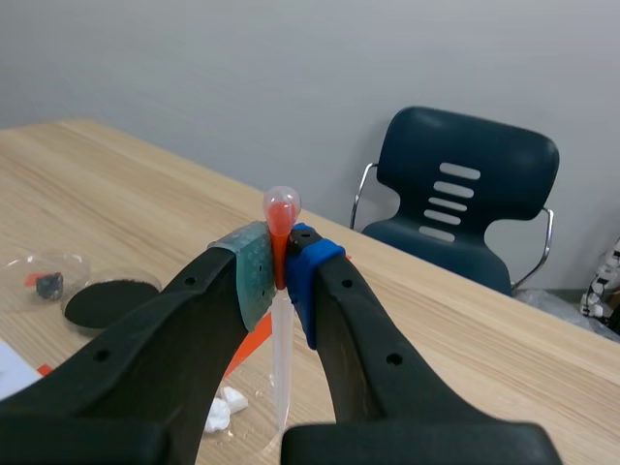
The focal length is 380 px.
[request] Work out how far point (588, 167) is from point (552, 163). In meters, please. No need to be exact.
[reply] 0.36
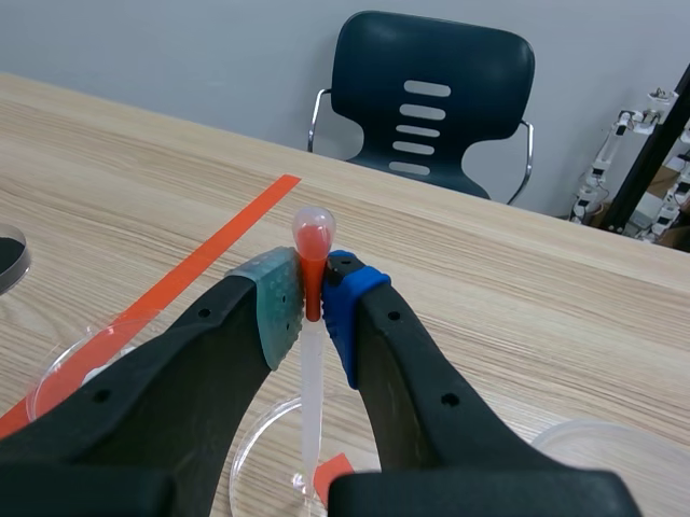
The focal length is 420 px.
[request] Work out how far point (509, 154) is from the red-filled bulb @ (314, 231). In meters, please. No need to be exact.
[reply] 1.18
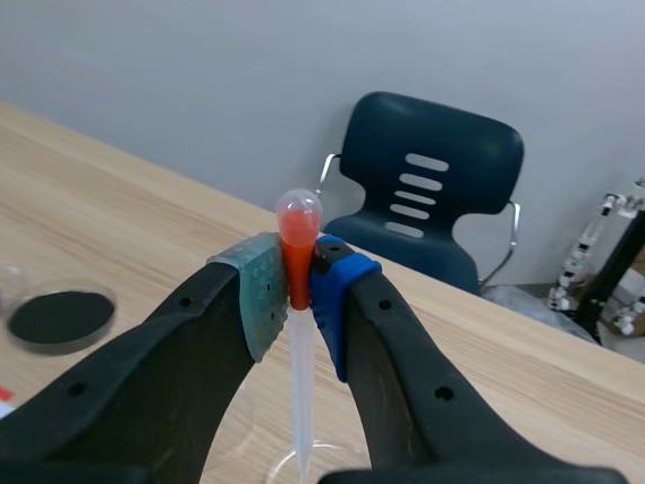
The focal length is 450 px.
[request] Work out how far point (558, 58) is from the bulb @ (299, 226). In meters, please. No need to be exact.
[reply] 1.29
